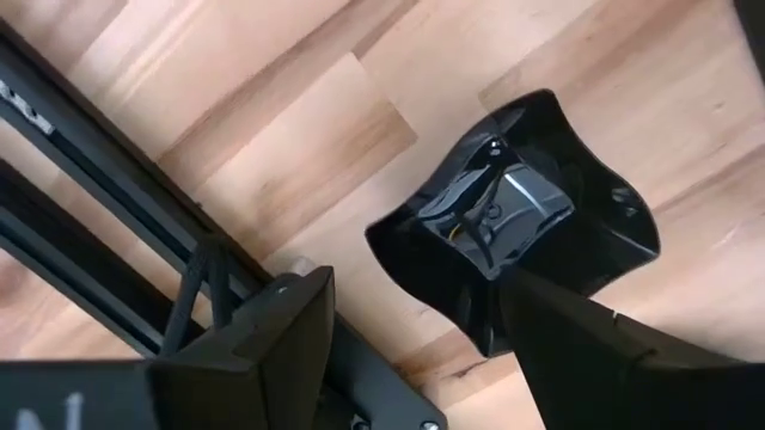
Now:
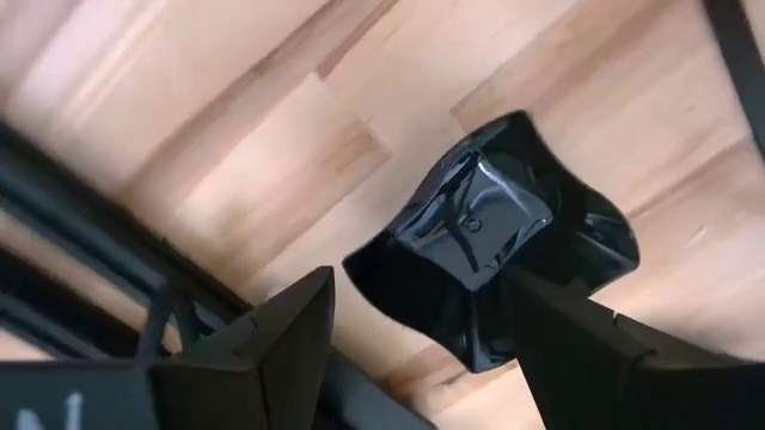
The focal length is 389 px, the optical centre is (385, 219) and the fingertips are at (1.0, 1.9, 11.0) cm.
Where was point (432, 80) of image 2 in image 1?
[460, 65]
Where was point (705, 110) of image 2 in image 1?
[734, 107]
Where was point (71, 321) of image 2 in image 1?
[111, 283]
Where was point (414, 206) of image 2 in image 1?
[436, 186]
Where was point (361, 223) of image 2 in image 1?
[385, 202]
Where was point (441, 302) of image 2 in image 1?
[459, 289]
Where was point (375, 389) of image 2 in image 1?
[390, 372]
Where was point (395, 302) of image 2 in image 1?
[415, 282]
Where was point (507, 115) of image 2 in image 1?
[532, 94]
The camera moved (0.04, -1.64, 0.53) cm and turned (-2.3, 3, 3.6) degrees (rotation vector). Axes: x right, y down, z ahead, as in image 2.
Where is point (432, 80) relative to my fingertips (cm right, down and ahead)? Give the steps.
In image 1: (460, 65)
Lens distortion: small
With the camera's turn undone = (460, 65) rotated by (2.3, -3, -3.6) degrees = (430, 44)
Parallax in y = 44 - 80 = -36 px
Pixels from centre = 44 - 219 = -175 px
Depth = (focal length × move down - pixels from centre × move ahead) / parallax = (389 × (-1.64) - (-175) × 0.53) / (-36) = (-637.96 - (-92.75)) / (-36) = -545.21 / (-36) = 15.1 cm
Right of the camera = (x - centre x) × depth / focal length = (432 - 385) × 15.1 / 389 = 1.8 cm
Down from the camera = (y - centre y) × depth / focal length = (80 - 219) × 15.1 / 389 = -5.4 cm
From the fingertips = (right, down, depth) - fingertips = (1.8, -5.4, 15.1) - (1.0, 1.9, 11.0) = (0.8, -7.3, 4.1) cm
Between the fingers? no
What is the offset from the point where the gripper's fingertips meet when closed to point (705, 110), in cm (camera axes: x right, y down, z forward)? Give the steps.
In image 1: (734, 107)
Lens distortion: small
With the camera's turn undone = (734, 107) rotated by (2.3, -3, -3.6) degrees = (695, 75)
Parallax in y = 75 - 110 = -35 px
Pixels from centre = 75 - 219 = -144 px
Depth = (focal length × move down - pixels from centre × move ahead) / parallax = (389 × (-1.64) - (-144) × 0.53) / (-35) = (-637.96 - (-76.32)) / (-35) = -561.64 / (-35) = 16.0 cm
Right of the camera ≈ 13.4 cm
Down from the camera ≈ -4.6 cm
From the fingertips = (right, down, depth) - fingertips = (13.4, -4.6, 16.0) - (1.0, 1.9, 11.0) = (12.4, -6.5, 5.0) cm
Between the fingers? no
